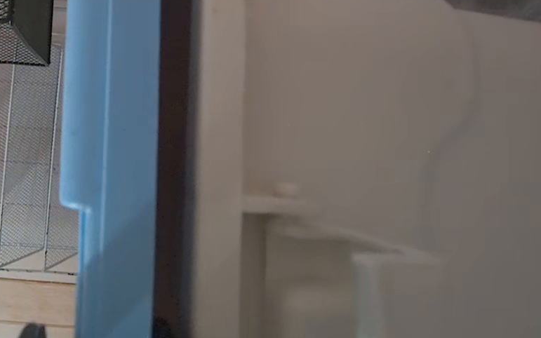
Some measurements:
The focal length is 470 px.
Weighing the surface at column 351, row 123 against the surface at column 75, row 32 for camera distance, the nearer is the surface at column 75, row 32.
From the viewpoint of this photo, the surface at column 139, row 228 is 8 cm away.
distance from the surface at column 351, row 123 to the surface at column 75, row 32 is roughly 6 cm
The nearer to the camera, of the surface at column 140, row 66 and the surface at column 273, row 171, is the surface at column 140, row 66.
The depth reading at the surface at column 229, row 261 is 9 cm.
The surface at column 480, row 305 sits 13 cm from the camera.
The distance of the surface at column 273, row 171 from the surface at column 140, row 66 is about 4 cm.
